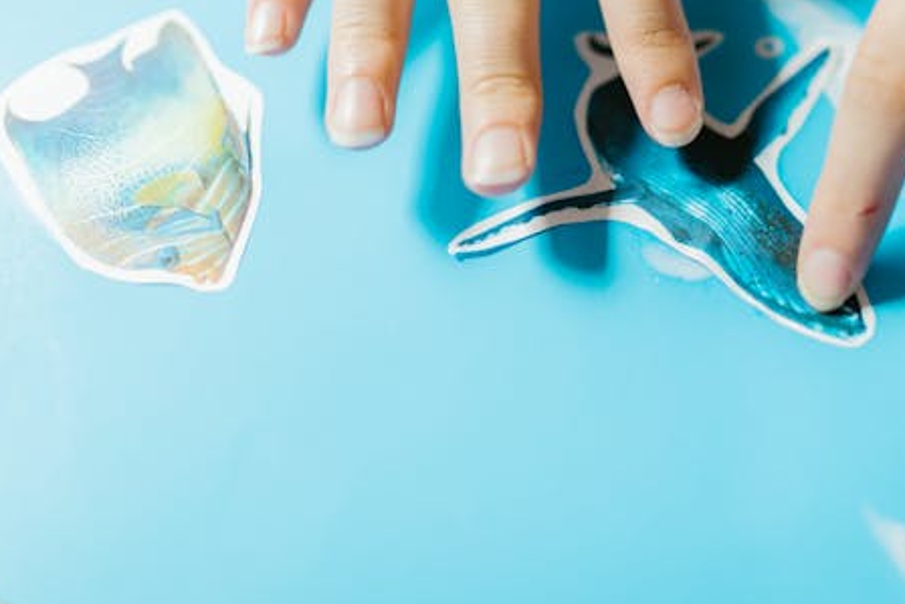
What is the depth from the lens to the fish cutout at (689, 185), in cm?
32.9
